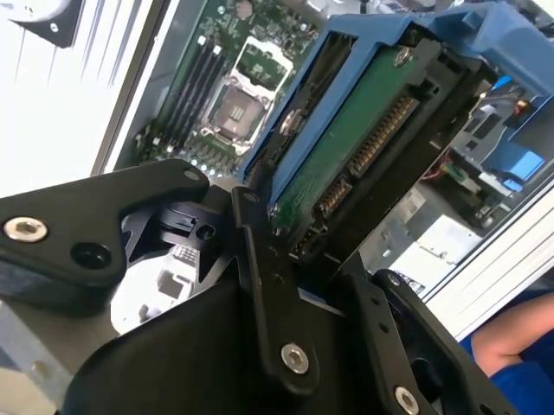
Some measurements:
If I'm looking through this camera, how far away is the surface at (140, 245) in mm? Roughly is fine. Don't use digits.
one hundred millimetres
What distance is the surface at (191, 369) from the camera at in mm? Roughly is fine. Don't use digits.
sixty-two millimetres
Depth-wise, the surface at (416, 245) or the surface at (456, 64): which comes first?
the surface at (456, 64)
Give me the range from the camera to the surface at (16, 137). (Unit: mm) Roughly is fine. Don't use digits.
five hundred twenty-five millimetres
